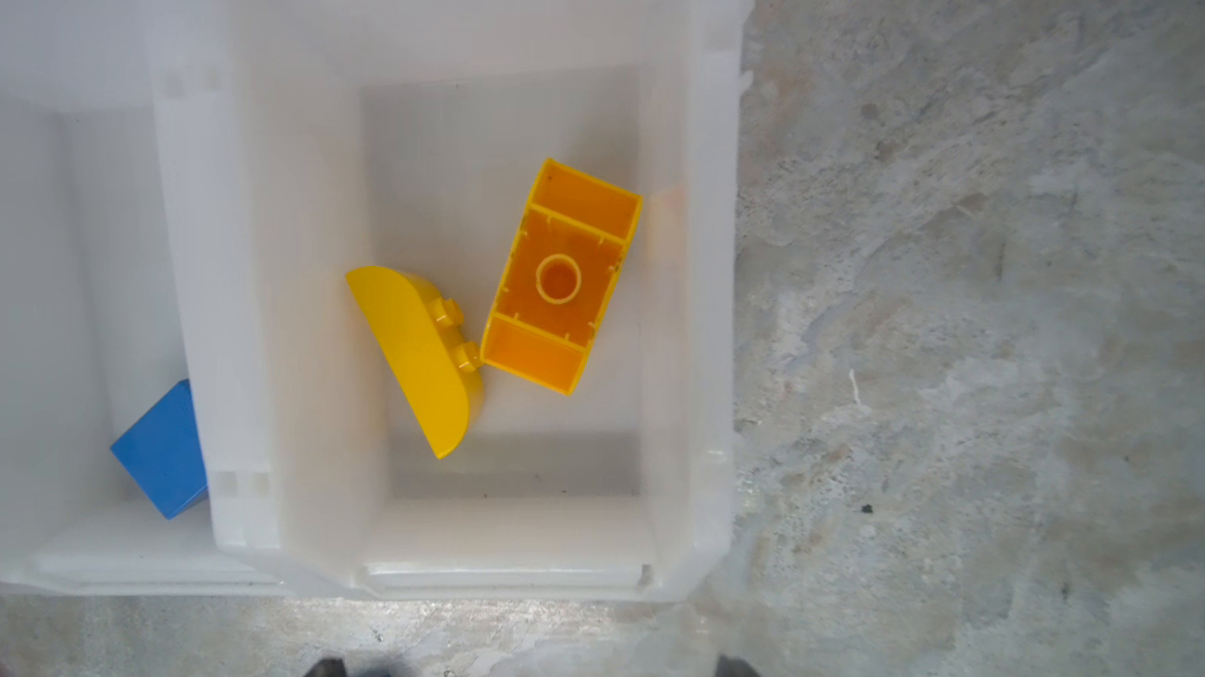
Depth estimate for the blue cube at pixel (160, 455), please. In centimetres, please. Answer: 17.8 cm
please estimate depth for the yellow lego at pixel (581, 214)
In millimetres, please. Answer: 153 mm
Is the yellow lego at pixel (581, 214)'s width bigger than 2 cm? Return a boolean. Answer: true
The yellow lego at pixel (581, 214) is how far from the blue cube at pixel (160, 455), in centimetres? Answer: 16.1 cm
